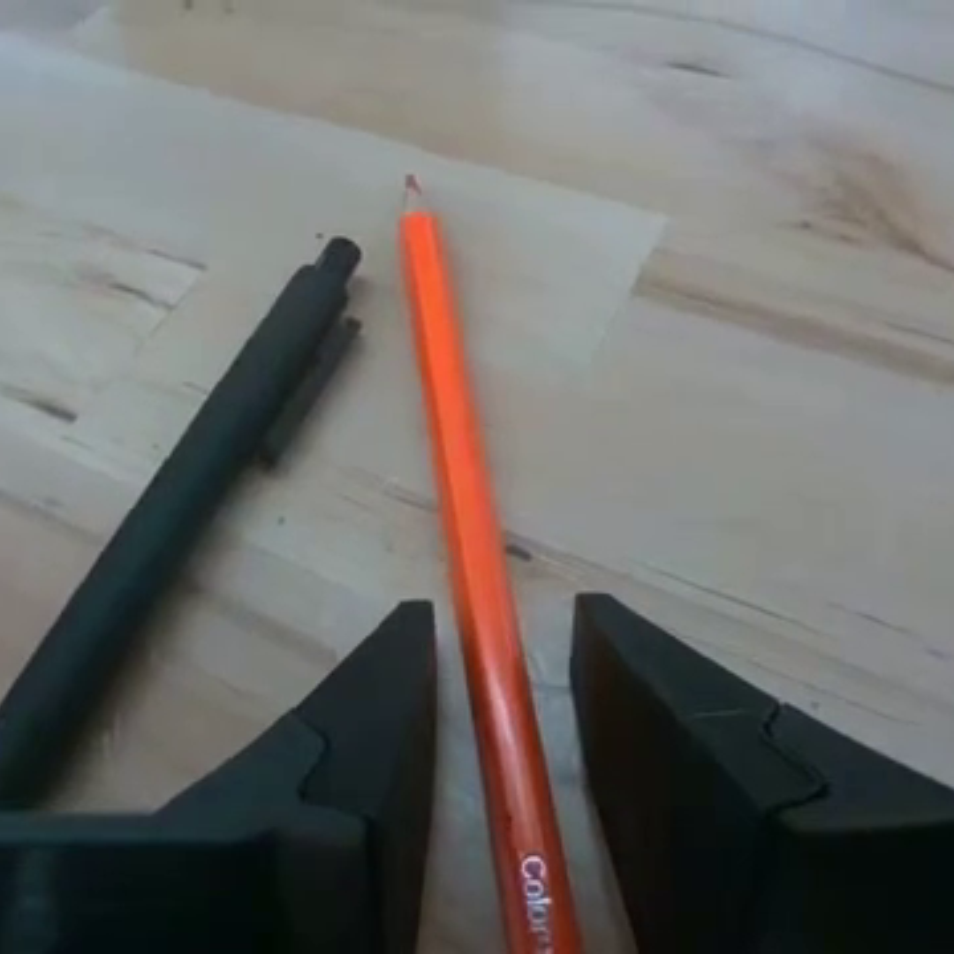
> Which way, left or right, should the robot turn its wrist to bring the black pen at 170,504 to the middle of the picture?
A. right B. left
B
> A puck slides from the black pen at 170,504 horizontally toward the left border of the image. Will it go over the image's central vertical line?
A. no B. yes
A
